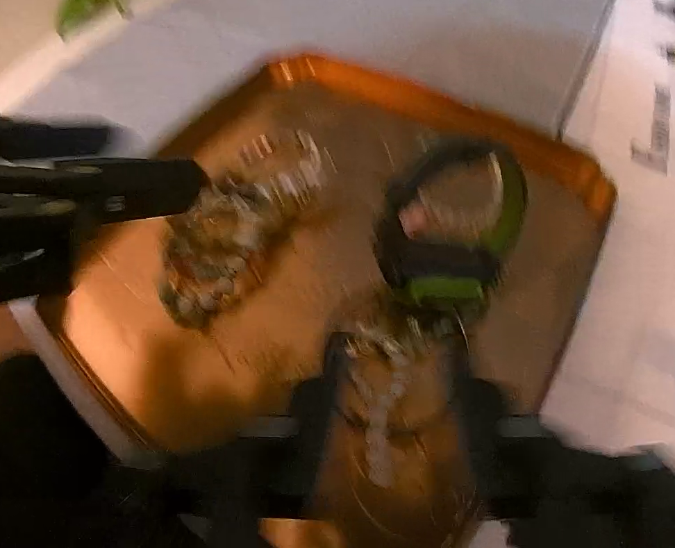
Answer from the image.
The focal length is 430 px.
(1) What depth does the camera see point [342, 492] at? Measure in centimetres. Answer in JSON.
Solution: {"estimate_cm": 15.0}
(2) What depth does the camera see point [525, 459] at? Measure in centimetres. Answer in JSON.
Solution: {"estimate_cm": 7.6}
(3) What depth does the camera see point [395, 130] at? Measure in centimetres. Answer in JSON.
Solution: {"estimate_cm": 25.2}
(4) What depth does the camera see point [252, 166] at? Measure in centimetres. Answer in JSON.
Solution: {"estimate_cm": 24.7}
(5) What depth does the camera see point [117, 184] at? Measure in centimetres. Answer in JSON.
Solution: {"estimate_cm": 10.1}
(6) What depth does the camera see point [620, 139] at? Measure in centimetres. Answer in JSON.
Solution: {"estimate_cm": 23.1}
(7) Find the depth of point [589, 111]. Measure in centimetres. Answer in JSON.
Solution: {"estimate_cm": 24.9}
(8) need distance point [620, 139] to point [342, 492]
Measure in centimetres. Answer in JSON.
Solution: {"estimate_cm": 26.8}
